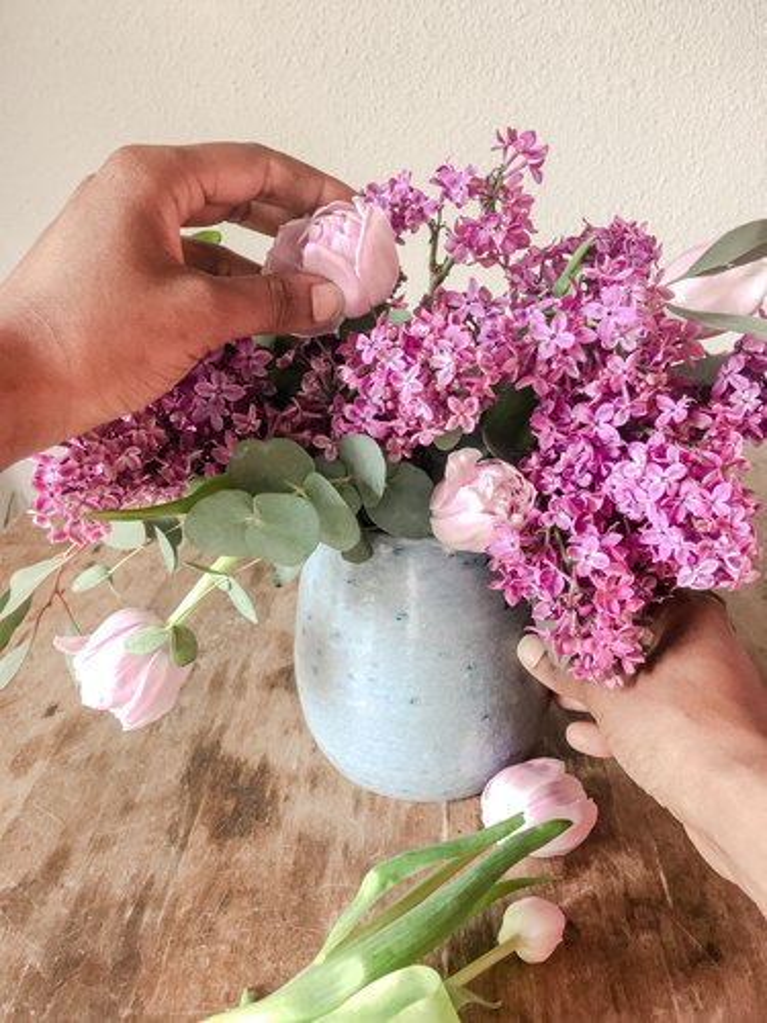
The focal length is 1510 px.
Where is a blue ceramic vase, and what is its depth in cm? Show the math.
Location: (412, 670)
Edge pixels: (326, 547), (483, 784)
Size in pixels = √((483 − 326)² + (784 − 547)²) = 284 px
Actual size ≈ 18.6 cm
Depth = focal length × actual size / size in pixels = 1510 × 18.6 / 284 = 98.9 cm
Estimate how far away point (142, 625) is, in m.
0.942
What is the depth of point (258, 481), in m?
0.863
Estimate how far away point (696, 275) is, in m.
0.852
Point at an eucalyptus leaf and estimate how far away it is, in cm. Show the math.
Location: (268, 465)
Edge pixels: (230, 467), (313, 463)
Size in pixels = √((313 − 230)² + (467 − 463)²) = 83 px
Actual size ≈ 4.8 cm
Depth = focal length × actual size / size in pixels = 1510 × 4.8 / 83 = 87.3 cm
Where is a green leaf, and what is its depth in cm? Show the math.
Location: (166, 506)
Edge pixels: (86, 518), (230, 483)
Size in pixels = √((230 − 86)² + (518 − 483)²) = 148 px
Actual size ≈ 8.2 cm
Depth = focal length × actual size / size in pixels = 1510 × 8.2 / 148 = 83.7 cm
